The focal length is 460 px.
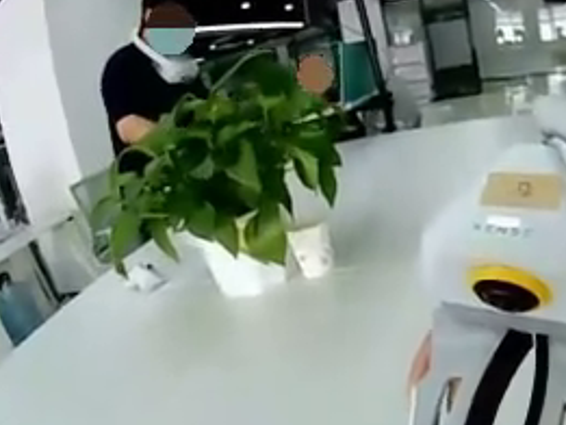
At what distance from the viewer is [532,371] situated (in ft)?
1.124

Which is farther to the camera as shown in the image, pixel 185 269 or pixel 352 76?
pixel 352 76

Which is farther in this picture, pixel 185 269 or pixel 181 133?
pixel 185 269

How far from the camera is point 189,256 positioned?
0.993 m

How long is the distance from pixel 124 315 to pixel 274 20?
483.5 centimetres

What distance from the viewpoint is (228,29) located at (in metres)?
5.181

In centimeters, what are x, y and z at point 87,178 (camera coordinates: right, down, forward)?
(-130.1, -24.2, 281.4)

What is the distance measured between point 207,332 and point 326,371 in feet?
0.758

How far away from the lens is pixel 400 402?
0.376 metres

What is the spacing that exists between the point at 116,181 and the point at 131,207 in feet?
0.243

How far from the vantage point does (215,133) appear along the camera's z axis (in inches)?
23.98

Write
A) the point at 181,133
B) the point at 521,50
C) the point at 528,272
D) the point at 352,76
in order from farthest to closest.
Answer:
the point at 521,50 → the point at 352,76 → the point at 181,133 → the point at 528,272

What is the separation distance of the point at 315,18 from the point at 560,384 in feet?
5.422

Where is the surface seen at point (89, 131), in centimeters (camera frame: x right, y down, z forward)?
(-136.6, -56.8, 294.3)

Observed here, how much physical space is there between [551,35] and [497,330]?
6.151 meters

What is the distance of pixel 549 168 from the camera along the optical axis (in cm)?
12.9

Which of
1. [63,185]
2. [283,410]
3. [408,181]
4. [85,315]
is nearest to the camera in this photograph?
[283,410]

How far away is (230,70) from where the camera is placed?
0.620m

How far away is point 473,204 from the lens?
0.446 ft

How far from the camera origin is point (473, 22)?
5.261 metres

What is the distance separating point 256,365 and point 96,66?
3080 mm

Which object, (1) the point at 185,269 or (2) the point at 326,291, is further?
(1) the point at 185,269

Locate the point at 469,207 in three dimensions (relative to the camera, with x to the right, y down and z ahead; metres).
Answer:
(0.059, -0.002, 0.137)
